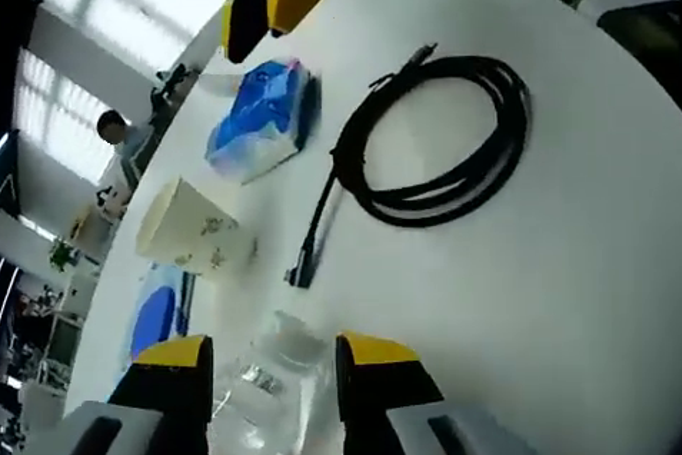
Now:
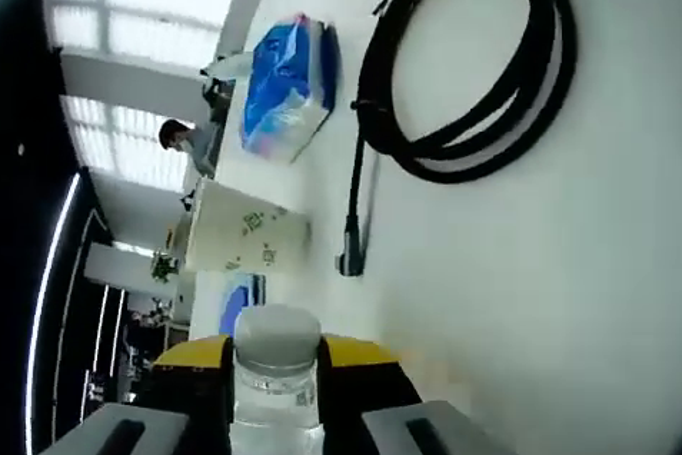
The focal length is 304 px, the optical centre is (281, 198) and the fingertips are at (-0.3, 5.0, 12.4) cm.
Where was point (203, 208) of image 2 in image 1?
[172, 202]
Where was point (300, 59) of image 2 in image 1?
[288, 99]
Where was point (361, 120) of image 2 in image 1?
[335, 164]
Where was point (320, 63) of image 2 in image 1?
[300, 107]
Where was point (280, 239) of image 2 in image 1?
[230, 247]
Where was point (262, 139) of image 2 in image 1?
[225, 157]
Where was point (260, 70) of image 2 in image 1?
[247, 96]
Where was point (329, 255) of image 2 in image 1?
[275, 268]
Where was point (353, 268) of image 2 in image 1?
[303, 280]
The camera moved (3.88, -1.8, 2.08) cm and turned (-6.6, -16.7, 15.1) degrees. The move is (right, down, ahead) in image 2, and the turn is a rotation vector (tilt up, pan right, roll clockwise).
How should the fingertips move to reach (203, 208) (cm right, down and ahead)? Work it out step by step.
Match in image 1: (172, 202)
Lens distortion: small
Corrected for the turn = (172, 202) rotated by (6.6, 16.7, -15.1) degrees = (264, 183)
Shift in x = 264 - 203 = 61 px
Pixels from centre = 264 - 281 = -17 px
Depth = (focal length * move right - pixels from centre * move ahead) / shift = (304 * 3.88 - (-17) * 2.08) / 61 = (1179.52 - (-35.36)) / 61 = 1214.88 / 61 = 19.9 cm
Right of the camera ≈ -5.3 cm
Down from the camera ≈ 0.7 cm
From the fingertips = (right, down, depth) - fingertips = (-5.3, 0.7, 19.9) - (-0.3, 5.0, 12.4) = (-5.0, -4.3, 7.5) cm
If I closed now, would that point be between the fingertips? no
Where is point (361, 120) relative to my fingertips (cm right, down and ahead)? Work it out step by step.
Match in image 1: (335, 164)
Lens distortion: small
Corrected for the turn = (335, 164) rotated by (6.6, 16.7, -15.1) degrees = (418, 96)
Shift in x = 418 - 361 = 57 px
Pixels from centre = 418 - 281 = 137 px
Depth = (focal length * move right - pixels from centre * move ahead) / shift = (304 * 3.88 - 137 * 2.08) / 57 = (1179.52 - 284.96) / 57 = 894.56 / 57 = 15.7 cm
Right of the camera ≈ 4.3 cm
Down from the camera ≈ -4.2 cm
From the fingertips = (right, down, depth) - fingertips = (4.3, -4.2, 15.7) - (-0.3, 5.0, 12.4) = (4.6, -9.2, 3.3) cm
If I closed now, would that point be between the fingertips? no
